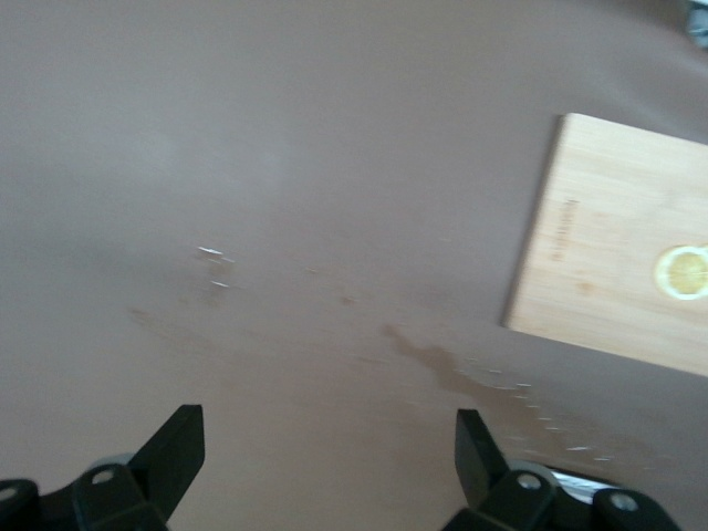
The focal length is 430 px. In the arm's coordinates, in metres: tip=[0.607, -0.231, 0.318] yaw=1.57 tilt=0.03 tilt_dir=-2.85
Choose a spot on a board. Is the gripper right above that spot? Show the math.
Board: at (620, 266)
Going straight down, the gripper lands at: (351, 307)
Offset right in the image ≈ 0.297 m
Offset up in the image ≈ 0.042 m
Image right, in the arm's axes = (cos(yaw), sin(yaw)) = (cos(1.57), sin(1.57)) = (0.001, 1.000)
Image up, in the arm's axes = (-sin(yaw), cos(yaw)) = (-1.000, 0.001)
Move = offset right × image right + offset up × image up = 0.297 × (0.001, 1.000) + 0.042 × (-1.000, 0.001) = (-0.042, 0.297) m
Goal = tip + move = (0.607, -0.231) + (-0.042, 0.297) = (0.565, 0.066) m
Length of the move = √((-0.042)² + 0.297²) = 0.300 m
Lined up (within 0.02 m)? 0.300 ≥ 0.02, so no
